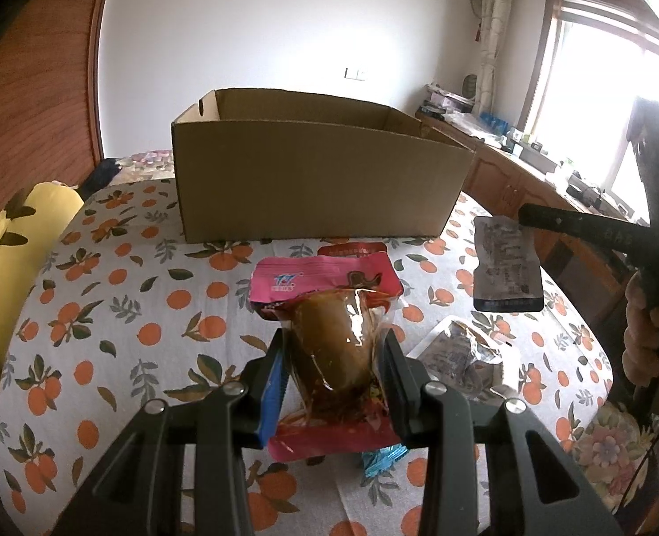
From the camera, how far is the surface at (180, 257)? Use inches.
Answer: Roughly 9.2 in from the viewpoint.
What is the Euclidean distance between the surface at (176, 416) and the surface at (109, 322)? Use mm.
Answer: Best guess: 165 mm.
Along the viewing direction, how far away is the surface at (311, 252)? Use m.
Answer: Close to 0.271 m.
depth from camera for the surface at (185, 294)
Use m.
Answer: The surface at (185, 294) sits about 0.203 m away.
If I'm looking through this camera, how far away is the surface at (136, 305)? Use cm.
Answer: Roughly 18.3 cm from the viewpoint.
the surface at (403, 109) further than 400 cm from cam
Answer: No.
